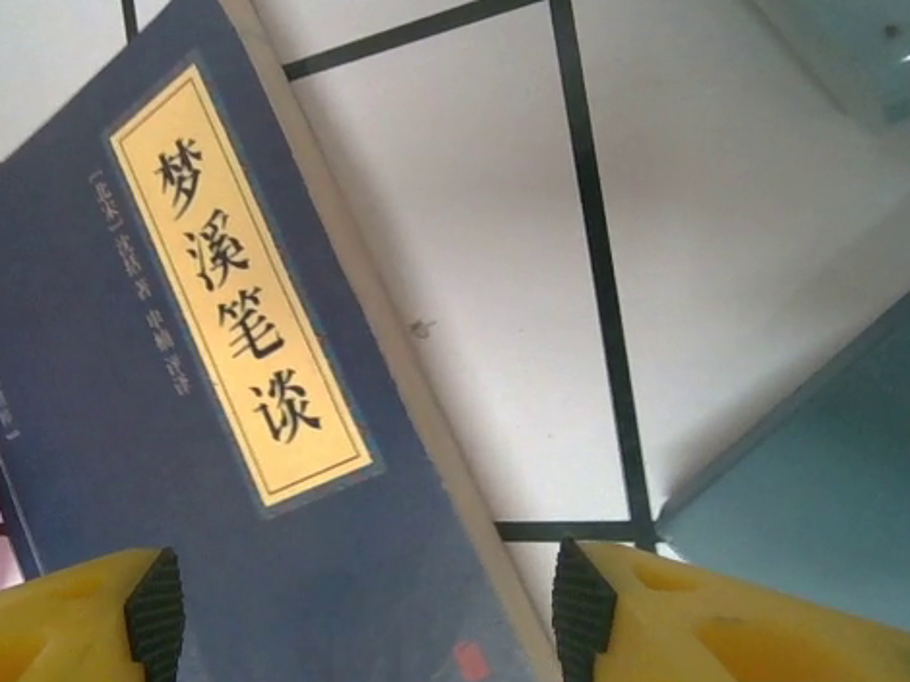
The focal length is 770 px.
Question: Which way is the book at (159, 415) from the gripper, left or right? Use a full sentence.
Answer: Relative to my fingers, the book is on my left.

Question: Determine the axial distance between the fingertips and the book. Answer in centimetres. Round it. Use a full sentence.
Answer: Along the tool axis, the book sits beyond the tool tip by 8 centimeters.

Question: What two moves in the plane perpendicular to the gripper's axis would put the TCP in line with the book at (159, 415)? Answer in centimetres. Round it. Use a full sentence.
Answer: The alignment correction needed for the book at (159, 415) in the tool frame is 5 centimeters left and 3 centimeters down.

